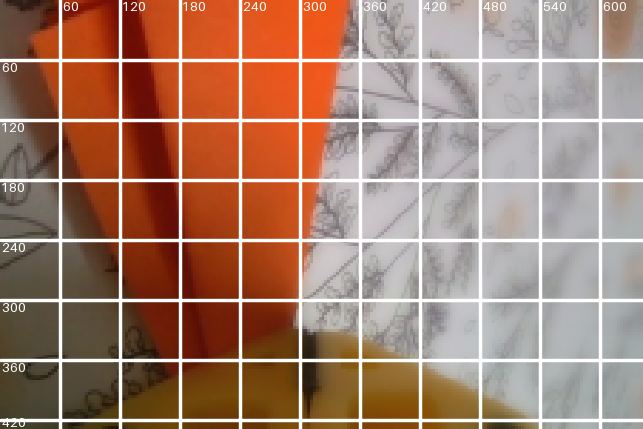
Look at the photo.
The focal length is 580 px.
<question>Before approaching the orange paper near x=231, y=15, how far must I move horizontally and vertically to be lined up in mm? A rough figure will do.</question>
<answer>9 to the left, then 57 up</answer>
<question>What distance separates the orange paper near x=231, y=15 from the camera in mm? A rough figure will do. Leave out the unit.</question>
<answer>66</answer>
